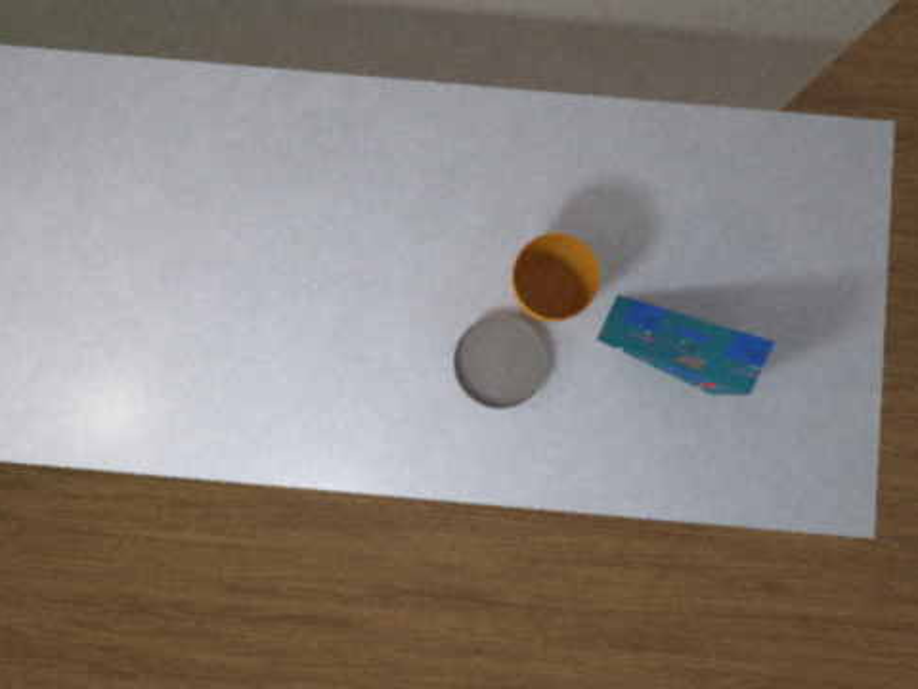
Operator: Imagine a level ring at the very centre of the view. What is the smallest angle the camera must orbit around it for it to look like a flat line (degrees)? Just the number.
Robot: 86
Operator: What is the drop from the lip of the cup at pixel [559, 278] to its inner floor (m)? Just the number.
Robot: 0.089
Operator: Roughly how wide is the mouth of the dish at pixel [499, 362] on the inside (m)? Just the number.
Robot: 0.107
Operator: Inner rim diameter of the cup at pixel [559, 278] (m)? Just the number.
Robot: 0.093
